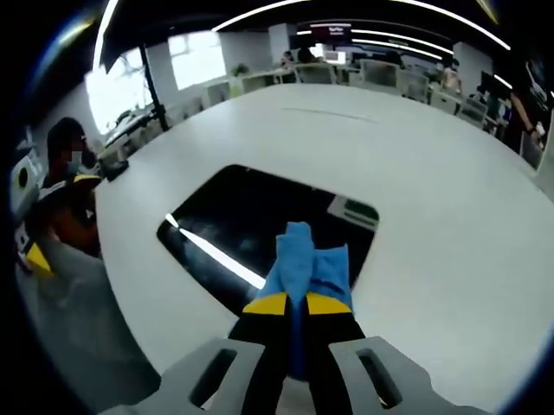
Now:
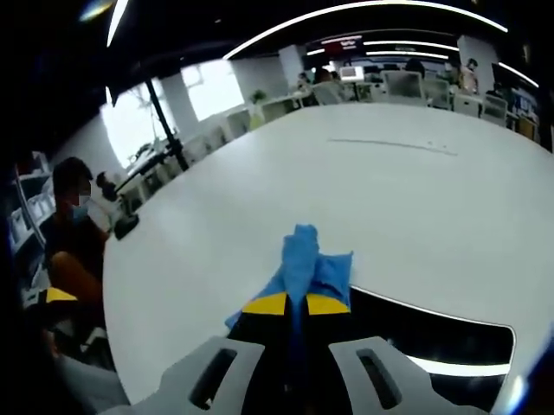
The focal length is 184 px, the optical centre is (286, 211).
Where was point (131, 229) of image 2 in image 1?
[121, 172]
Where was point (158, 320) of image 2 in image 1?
[146, 208]
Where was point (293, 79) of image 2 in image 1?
[277, 56]
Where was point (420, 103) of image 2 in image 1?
[395, 92]
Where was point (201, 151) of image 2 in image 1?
[179, 118]
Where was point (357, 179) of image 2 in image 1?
[287, 131]
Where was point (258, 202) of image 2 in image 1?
[220, 143]
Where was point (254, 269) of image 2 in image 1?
[210, 171]
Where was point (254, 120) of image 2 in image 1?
[234, 92]
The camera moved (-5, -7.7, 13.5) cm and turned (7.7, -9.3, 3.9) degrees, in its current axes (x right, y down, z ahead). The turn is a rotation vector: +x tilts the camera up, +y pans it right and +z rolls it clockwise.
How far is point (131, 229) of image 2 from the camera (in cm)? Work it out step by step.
Match in image 1: (121, 172)
Lens distortion: too large to triangulate
Depth by eye ≈ 35.2 cm
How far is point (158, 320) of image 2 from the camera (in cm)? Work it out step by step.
Match in image 1: (146, 208)
Lens distortion: too large to triangulate
Depth by eye ≈ 14.1 cm
